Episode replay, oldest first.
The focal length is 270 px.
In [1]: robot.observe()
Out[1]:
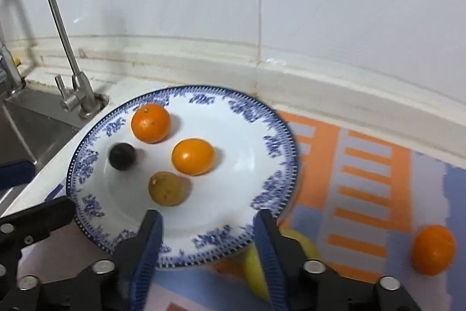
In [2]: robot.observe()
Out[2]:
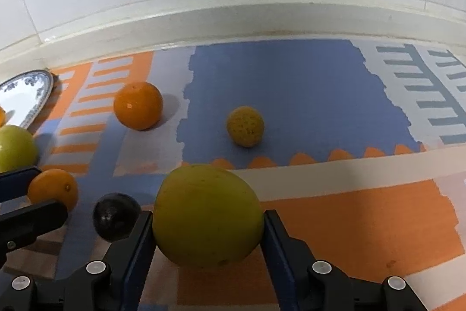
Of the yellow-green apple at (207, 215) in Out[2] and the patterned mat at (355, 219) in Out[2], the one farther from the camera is the patterned mat.
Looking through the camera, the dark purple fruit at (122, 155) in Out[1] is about 9.4 inches away.
